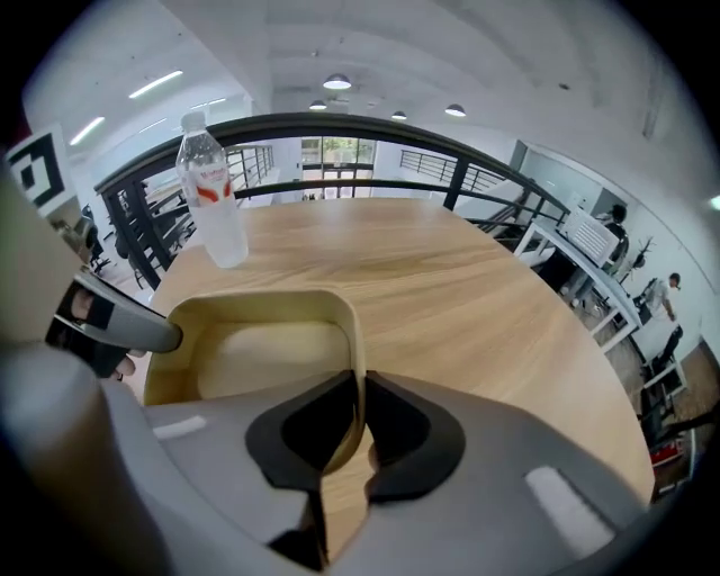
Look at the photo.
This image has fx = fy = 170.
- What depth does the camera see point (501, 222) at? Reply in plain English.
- The estimated depth of point (501, 222) from the camera is 109.0 centimetres.
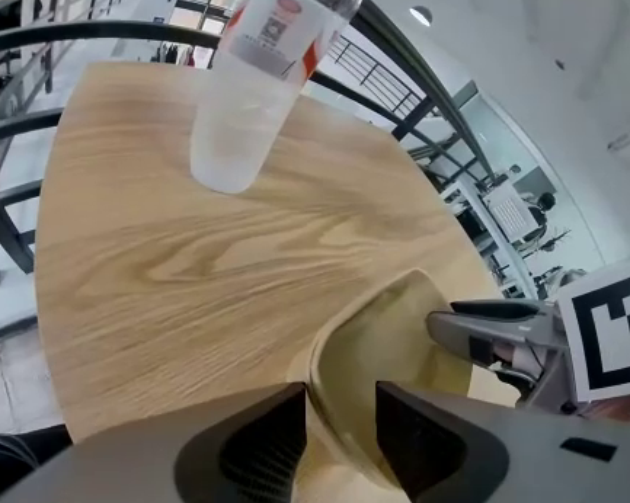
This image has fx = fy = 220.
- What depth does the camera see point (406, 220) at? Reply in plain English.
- The estimated depth of point (406, 220) from the camera is 36.5 centimetres.
